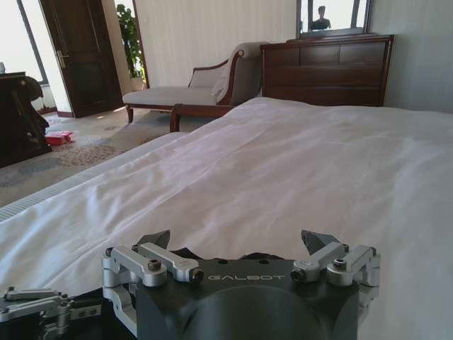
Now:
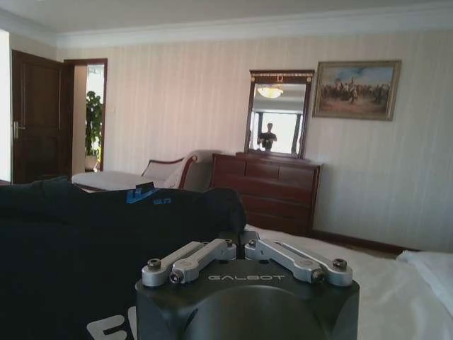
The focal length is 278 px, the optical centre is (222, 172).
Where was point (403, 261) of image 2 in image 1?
out of view
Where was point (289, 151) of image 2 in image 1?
[350, 28]
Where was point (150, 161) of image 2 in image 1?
[194, 69]
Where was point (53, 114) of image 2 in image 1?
[90, 37]
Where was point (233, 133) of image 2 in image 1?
[281, 18]
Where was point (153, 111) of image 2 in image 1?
[188, 11]
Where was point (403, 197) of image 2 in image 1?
out of view
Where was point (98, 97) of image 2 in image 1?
[129, 10]
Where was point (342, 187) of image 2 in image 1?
[422, 60]
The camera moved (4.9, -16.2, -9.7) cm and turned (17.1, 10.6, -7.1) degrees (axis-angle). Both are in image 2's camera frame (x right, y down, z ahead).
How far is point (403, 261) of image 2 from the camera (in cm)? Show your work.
In image 1: out of view, so can't triangulate
Depth: about 127.6 cm
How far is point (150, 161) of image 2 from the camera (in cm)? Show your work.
In image 1: (194, 69)
Lens distortion: small
Without the rotation = (194, 69) rotated by (-17.1, -10.6, 7.1) degrees = (151, 149)
Parallax in y = 149 - 161 = -12 px
Pixels from centre = 149 - 172 = -23 px
Depth = (focal length * move down - pixels from centre * move ahead) / parallax = (278 * (-16.2) - (-23) * (-9.7)) / (-12) = (-4503.6 - 223.1) / (-12) = -4726.7 / (-12) = 393.9 cm
